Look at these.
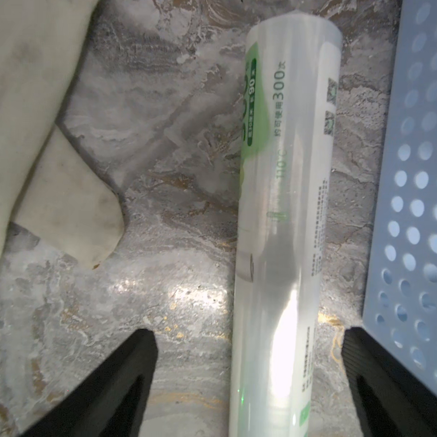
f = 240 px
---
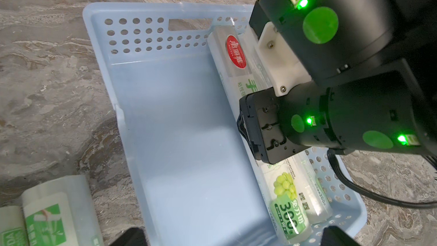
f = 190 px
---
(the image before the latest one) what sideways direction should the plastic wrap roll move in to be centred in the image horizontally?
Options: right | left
left
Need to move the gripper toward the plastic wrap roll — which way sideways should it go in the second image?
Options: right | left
left
